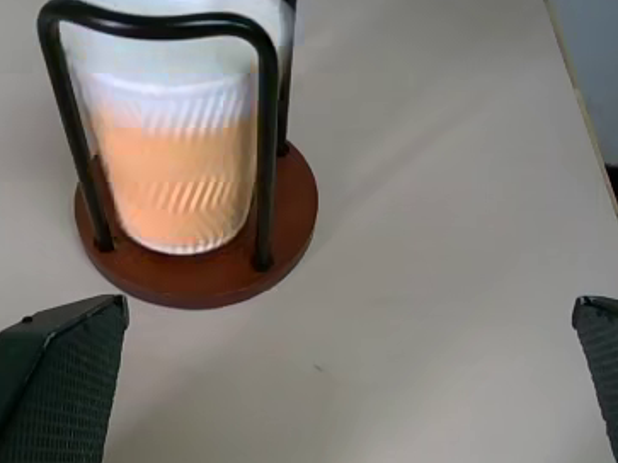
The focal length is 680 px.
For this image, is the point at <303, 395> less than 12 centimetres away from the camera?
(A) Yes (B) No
(B)
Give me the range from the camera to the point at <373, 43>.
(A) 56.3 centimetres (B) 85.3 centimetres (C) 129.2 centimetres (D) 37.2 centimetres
(D)
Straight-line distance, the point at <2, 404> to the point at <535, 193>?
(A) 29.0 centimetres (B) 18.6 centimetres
(A)
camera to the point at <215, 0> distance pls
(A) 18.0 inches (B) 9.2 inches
(B)
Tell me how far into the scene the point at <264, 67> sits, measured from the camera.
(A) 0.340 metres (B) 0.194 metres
(B)
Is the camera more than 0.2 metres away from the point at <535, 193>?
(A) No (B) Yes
(B)
